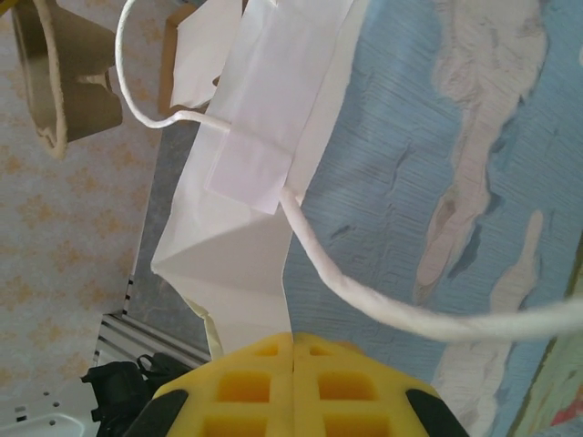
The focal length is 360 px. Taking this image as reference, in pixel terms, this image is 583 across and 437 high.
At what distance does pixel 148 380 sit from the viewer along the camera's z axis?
458 millimetres

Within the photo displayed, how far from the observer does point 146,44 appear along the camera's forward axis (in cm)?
76.1

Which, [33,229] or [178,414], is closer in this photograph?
[178,414]

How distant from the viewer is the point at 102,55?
220 millimetres

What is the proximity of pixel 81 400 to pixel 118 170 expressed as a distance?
47.6 centimetres

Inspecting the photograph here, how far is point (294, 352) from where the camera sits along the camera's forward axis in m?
0.078

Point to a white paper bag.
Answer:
(232, 259)

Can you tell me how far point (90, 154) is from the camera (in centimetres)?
68.7

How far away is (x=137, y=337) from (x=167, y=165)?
1.039 ft

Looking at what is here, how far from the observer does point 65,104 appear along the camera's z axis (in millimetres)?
208

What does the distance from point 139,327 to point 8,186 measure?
1.057 ft

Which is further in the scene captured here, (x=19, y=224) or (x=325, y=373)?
(x=19, y=224)

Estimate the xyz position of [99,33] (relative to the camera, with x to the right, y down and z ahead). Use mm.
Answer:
(-121, -113, 218)

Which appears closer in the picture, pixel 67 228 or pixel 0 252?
pixel 0 252

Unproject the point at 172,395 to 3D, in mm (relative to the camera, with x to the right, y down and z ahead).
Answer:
(-21, 31, 62)

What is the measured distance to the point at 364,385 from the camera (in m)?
0.069

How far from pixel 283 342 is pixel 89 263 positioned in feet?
2.407

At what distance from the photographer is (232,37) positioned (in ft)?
1.801
